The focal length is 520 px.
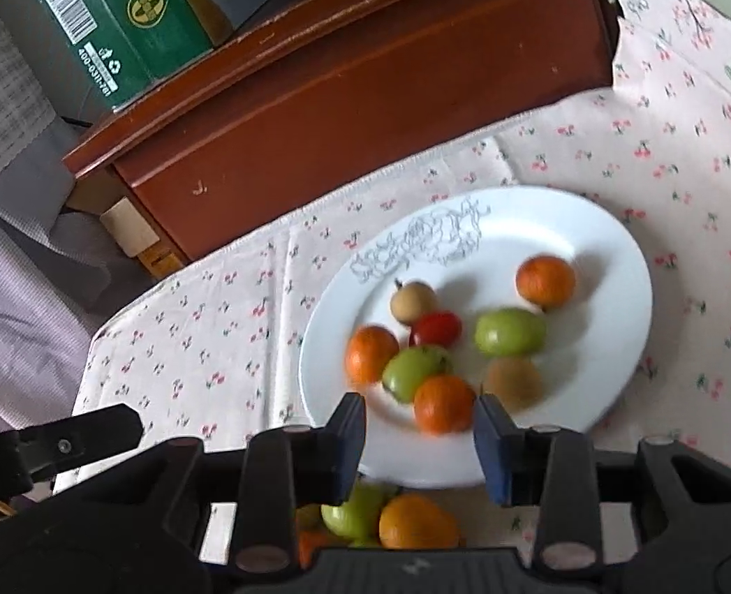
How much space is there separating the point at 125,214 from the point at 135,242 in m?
0.040

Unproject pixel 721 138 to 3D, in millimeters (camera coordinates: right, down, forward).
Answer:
(224, -101, 261)

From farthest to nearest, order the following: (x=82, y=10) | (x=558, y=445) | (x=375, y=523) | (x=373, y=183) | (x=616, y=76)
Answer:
(x=373, y=183), (x=616, y=76), (x=82, y=10), (x=375, y=523), (x=558, y=445)

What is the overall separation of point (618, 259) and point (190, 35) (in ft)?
1.061

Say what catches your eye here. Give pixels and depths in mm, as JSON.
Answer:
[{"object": "smooth white round plate", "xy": [604, 262], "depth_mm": 259}]

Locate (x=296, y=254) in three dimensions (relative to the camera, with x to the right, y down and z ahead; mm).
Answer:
(-56, -34, 418)

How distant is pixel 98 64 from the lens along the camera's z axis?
1.125ft

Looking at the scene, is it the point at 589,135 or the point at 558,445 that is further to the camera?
the point at 589,135

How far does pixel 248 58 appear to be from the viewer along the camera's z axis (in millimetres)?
342

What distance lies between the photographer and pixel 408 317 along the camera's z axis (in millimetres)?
286

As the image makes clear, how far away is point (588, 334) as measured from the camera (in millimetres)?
240

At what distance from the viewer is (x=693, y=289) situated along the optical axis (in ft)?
0.757

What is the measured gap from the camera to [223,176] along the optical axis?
42.8 centimetres

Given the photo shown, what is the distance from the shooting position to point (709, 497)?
0.065m

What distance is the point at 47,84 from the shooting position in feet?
2.218

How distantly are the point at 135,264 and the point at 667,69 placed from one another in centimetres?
65.0

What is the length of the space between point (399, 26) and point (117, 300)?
51.3cm

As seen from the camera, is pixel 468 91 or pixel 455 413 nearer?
pixel 455 413
